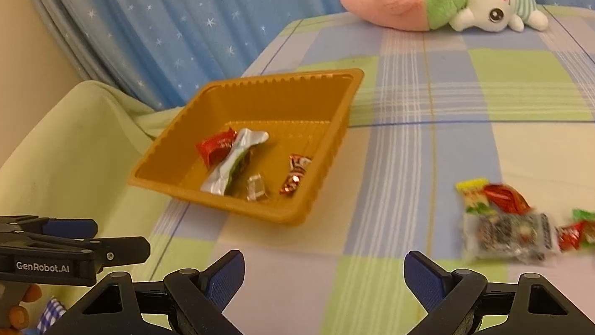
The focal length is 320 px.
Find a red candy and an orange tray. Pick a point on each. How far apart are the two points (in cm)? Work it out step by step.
Red candy: pixel (214, 150), depth ≈ 40.4 cm
Orange tray: pixel (303, 110), depth ≈ 42.0 cm
Gap in the image plane ≈ 13.1 cm
Depth gap = 42.0 − 40.4 = 1.6 cm
Straight-line distance = √(gap in the image plane² + depth gap²) = √(13.1² + 1.6²) = 13.2 cm
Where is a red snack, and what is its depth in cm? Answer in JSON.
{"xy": [505, 197], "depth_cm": 24.8}
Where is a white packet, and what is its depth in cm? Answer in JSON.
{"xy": [219, 180], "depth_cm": 36.4}
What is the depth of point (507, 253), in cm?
21.6
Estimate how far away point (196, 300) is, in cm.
7.4
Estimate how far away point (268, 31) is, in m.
0.849
